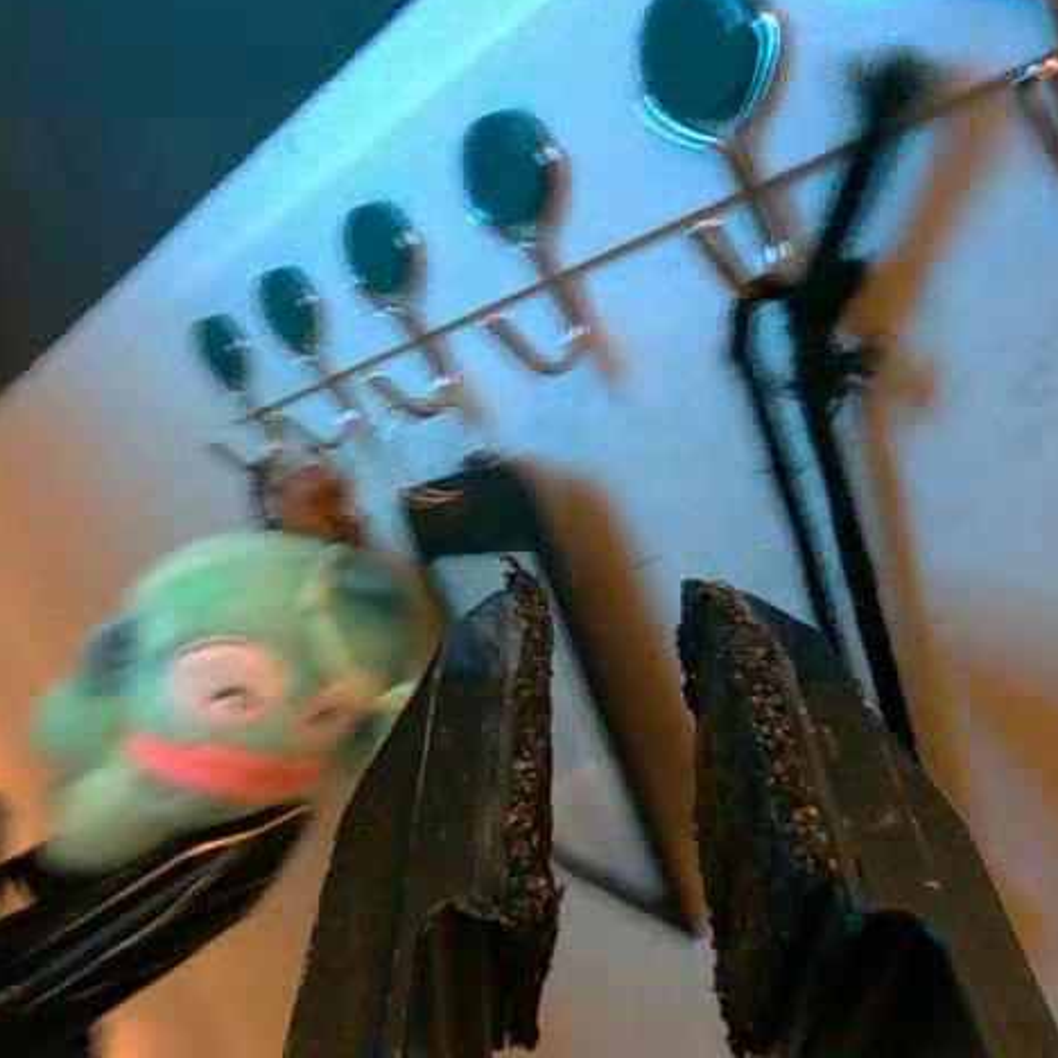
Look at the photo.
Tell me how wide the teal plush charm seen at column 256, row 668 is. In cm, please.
6 cm.
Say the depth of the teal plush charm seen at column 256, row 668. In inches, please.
8 in.
